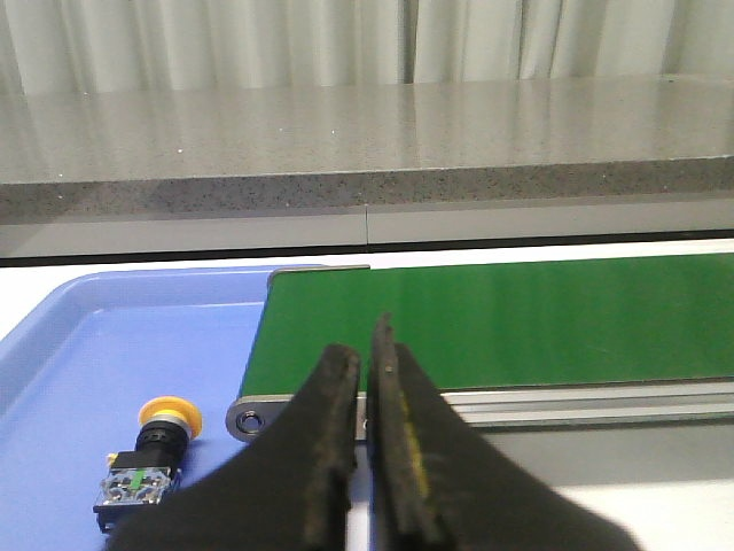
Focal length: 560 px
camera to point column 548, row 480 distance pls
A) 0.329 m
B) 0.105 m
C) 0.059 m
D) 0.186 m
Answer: A
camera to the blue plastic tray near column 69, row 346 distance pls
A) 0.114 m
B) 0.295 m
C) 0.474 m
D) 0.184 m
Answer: C
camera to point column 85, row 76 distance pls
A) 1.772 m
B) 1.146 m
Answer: B
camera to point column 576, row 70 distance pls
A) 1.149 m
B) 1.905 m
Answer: A
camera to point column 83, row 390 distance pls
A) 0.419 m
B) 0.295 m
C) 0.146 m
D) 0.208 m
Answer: A
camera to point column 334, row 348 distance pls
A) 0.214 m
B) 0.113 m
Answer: B
